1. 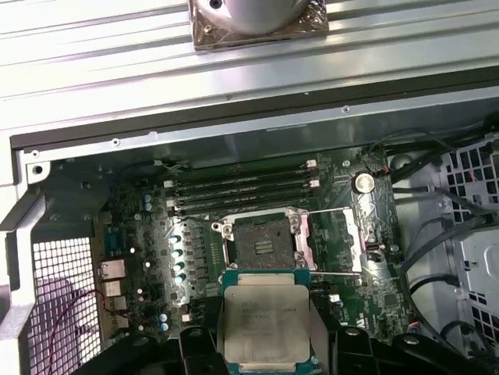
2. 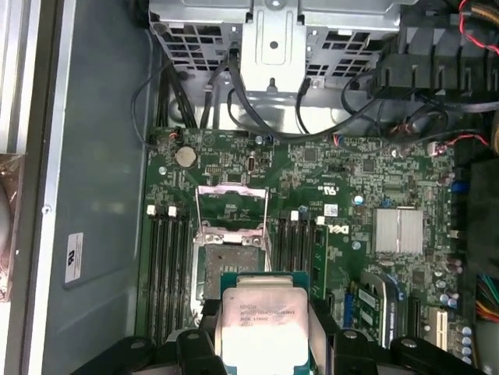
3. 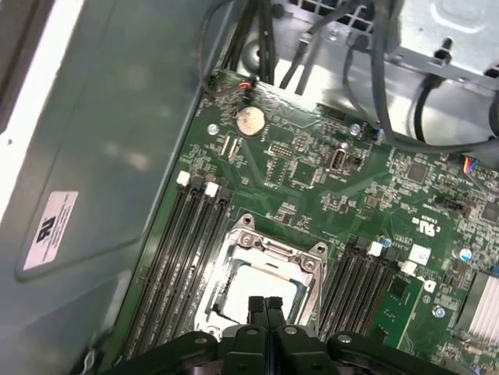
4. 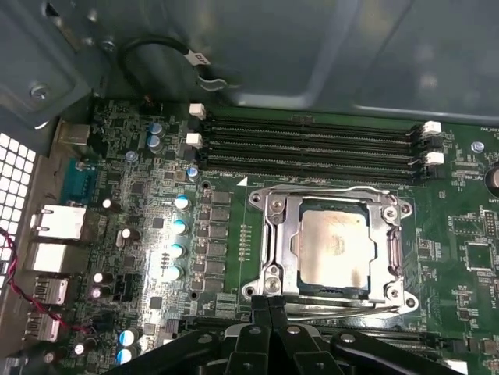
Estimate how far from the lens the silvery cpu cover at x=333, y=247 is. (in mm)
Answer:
Roughly 179 millimeters
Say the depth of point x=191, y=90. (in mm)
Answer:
Roughly 197 millimeters
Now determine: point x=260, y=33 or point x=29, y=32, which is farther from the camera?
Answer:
Point x=260, y=33
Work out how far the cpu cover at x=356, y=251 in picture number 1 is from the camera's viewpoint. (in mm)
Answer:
Roughly 321 millimeters
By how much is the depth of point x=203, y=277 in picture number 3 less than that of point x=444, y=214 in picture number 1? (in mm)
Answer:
113 millimeters
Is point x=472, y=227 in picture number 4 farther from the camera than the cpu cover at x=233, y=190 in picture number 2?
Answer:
No
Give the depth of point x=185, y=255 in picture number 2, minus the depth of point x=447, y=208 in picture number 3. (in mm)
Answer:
86 millimeters
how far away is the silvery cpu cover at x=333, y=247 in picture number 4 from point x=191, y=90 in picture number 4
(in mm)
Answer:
Roughly 131 millimeters
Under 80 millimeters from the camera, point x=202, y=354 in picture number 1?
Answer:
No
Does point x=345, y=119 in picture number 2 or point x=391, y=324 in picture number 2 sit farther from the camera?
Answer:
Point x=345, y=119 in picture number 2
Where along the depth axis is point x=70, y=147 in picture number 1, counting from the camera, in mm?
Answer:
Roughly 185 millimeters
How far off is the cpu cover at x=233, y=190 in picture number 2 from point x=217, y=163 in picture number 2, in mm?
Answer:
Roughly 49 millimeters
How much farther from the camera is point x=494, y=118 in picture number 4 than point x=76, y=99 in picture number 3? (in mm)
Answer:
104 millimeters
